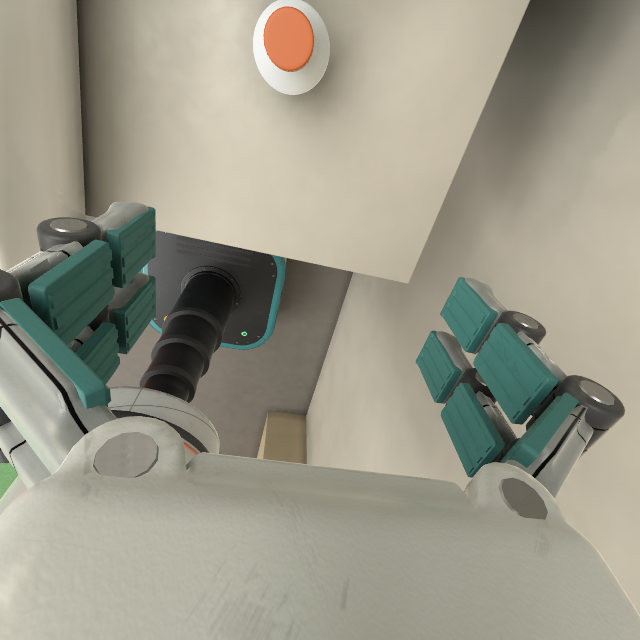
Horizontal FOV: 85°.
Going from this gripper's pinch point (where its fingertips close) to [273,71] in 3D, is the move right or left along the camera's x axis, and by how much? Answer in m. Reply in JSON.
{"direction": "left", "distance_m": 0.024}

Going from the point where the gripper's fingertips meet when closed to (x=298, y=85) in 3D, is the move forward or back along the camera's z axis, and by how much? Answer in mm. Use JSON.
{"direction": "forward", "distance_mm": 89}

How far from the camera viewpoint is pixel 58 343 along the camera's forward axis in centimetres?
6.3

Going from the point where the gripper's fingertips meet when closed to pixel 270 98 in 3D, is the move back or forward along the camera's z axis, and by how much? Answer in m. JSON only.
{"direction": "forward", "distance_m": 0.175}

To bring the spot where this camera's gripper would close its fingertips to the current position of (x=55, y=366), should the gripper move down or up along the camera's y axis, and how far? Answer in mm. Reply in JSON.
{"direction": "down", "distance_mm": 18}

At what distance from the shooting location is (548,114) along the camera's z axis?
0.464m

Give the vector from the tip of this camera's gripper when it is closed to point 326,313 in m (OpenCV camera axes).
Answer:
(0.034, -0.017, 1.338)

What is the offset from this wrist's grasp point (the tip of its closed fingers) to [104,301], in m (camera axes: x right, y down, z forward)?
(-0.055, 0.005, -0.048)

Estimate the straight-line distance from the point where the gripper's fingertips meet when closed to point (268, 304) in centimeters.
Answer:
108.6

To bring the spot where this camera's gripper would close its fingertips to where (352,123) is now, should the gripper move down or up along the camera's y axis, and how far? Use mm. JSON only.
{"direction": "up", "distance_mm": 179}

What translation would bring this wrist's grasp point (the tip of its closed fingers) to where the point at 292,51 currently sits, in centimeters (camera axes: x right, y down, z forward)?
(-0.9, -13.9, 4.6)

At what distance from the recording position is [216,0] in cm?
28.5

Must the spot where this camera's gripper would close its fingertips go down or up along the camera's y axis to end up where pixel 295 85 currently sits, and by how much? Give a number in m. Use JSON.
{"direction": "up", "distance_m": 0.148}

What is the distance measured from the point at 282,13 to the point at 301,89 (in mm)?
58

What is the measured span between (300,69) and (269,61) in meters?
0.027

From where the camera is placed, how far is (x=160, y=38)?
0.297m

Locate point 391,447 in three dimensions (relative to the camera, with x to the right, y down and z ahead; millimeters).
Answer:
(153, 273, 750)

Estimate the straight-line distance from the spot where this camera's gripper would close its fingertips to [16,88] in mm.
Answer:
268

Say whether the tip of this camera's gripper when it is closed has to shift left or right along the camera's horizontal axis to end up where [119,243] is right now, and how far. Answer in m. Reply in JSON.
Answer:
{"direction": "left", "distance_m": 0.053}
